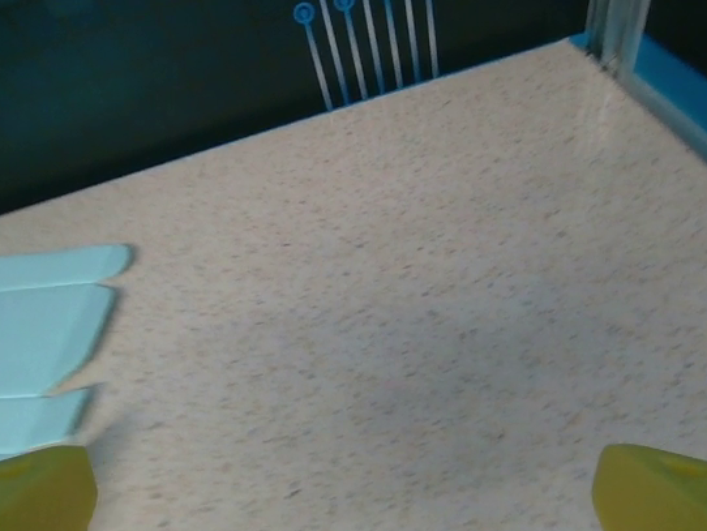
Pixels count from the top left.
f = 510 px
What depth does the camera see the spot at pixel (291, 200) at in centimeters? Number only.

42.3

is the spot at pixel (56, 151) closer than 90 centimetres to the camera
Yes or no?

yes

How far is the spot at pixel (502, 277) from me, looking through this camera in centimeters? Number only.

33.1

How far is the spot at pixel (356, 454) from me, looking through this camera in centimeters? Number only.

27.3

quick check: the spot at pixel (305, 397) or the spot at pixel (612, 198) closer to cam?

spot at pixel (305, 397)

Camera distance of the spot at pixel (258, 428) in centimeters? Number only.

29.4

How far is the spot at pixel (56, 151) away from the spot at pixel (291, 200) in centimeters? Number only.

25.5

